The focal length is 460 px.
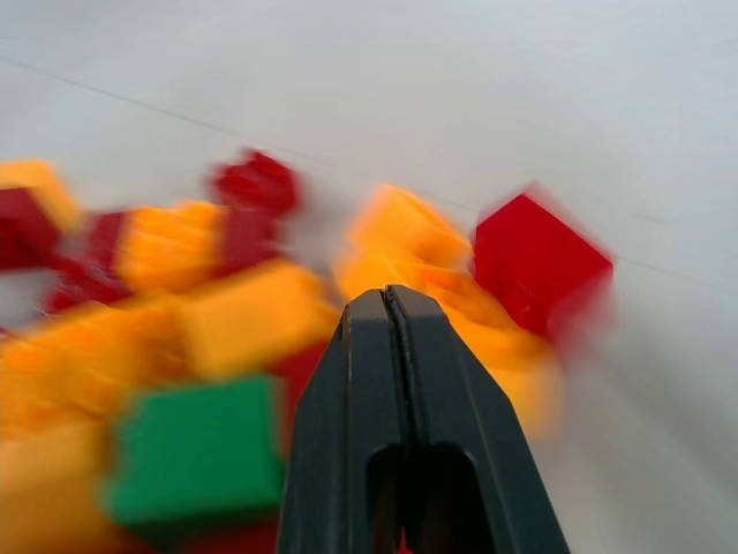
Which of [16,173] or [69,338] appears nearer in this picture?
[69,338]

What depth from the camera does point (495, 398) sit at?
0.063 metres

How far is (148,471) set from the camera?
10.4 cm

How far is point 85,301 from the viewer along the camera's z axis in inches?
6.26

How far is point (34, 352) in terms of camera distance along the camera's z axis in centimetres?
13.3

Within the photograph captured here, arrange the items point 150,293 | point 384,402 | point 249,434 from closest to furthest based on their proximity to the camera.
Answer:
point 384,402 → point 249,434 → point 150,293

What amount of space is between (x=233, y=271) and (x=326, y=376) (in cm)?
10.2

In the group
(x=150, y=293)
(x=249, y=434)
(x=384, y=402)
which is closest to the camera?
(x=384, y=402)

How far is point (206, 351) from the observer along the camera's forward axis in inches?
5.35

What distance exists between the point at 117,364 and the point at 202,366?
0.025 meters

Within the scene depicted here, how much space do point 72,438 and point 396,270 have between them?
99mm

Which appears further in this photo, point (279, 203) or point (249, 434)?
point (279, 203)

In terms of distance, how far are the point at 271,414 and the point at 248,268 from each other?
0.063 meters

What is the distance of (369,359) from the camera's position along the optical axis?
2.57 inches

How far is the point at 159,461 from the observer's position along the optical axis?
10.6 centimetres

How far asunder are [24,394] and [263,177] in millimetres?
115

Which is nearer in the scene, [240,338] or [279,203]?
[240,338]

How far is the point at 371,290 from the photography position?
9.3 cm

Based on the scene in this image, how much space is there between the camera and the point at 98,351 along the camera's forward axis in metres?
0.134

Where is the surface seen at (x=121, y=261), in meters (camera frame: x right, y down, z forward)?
(-0.088, -0.006, 0.165)

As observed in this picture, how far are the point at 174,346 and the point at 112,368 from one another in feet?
0.059

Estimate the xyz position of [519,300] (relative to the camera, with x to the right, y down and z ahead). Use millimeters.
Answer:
(46, 7, 134)

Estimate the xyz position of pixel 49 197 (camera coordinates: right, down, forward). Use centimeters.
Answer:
(-13.5, -3.4, 19.4)
